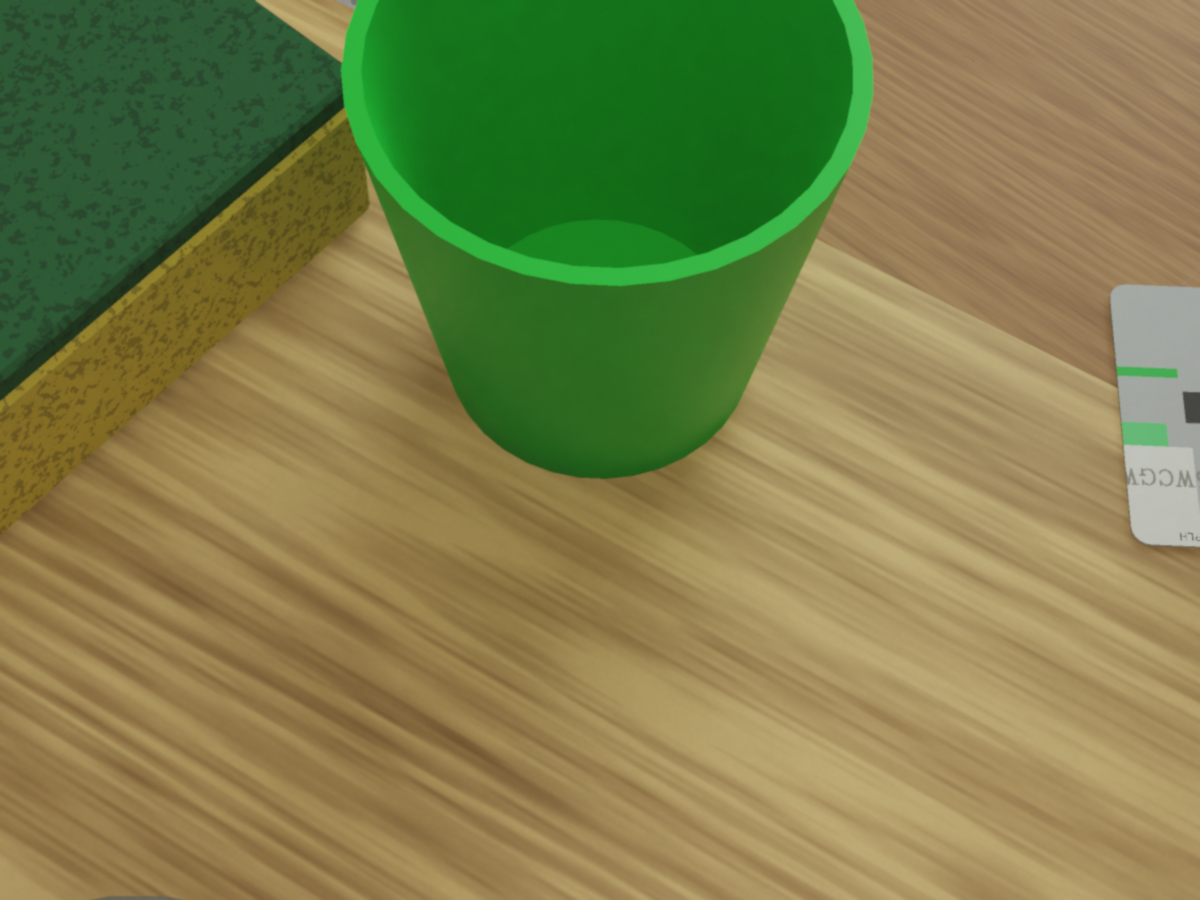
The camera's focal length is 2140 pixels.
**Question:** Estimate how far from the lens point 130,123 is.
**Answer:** 36.3 cm

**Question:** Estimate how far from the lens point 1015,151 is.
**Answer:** 41.3 cm

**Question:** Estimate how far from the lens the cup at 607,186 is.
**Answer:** 39.1 cm

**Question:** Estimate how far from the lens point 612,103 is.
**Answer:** 37.5 cm

